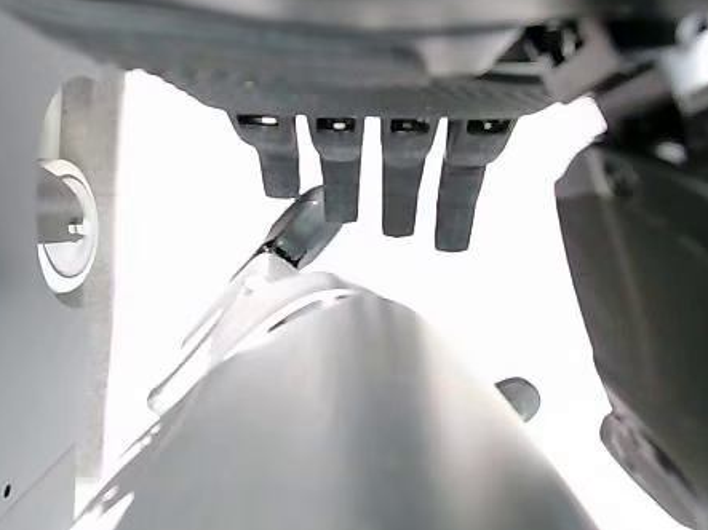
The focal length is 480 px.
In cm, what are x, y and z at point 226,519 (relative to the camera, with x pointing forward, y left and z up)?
(6.2, 1.6, -3.3)

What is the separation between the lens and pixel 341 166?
0.563ft

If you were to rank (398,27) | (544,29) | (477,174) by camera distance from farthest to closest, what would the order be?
(477,174), (544,29), (398,27)

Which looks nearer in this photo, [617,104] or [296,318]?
[617,104]

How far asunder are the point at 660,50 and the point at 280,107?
65 mm

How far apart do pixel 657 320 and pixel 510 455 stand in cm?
4.0

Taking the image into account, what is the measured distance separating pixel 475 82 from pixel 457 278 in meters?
0.55

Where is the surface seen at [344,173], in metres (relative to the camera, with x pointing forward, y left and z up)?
(0.176, 0.004, 0.034)

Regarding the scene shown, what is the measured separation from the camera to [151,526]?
0.06 meters

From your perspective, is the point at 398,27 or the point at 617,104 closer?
the point at 398,27

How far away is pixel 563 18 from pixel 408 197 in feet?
0.35

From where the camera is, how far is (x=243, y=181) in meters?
0.64

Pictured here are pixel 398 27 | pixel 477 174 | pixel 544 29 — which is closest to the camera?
pixel 398 27

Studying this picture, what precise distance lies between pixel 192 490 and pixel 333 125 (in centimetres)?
10.4

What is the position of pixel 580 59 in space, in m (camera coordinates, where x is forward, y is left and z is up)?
(0.087, -0.041, 0.037)

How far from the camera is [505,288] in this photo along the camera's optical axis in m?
0.62

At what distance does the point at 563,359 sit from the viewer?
63.0 cm

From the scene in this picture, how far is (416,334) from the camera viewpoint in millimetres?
102

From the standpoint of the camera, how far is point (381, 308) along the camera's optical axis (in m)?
0.16

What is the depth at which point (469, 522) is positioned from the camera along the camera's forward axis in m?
0.06

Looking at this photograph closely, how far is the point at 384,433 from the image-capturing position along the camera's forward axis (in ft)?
0.24

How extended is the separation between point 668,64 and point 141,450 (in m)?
0.11

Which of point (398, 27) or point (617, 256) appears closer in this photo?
point (398, 27)
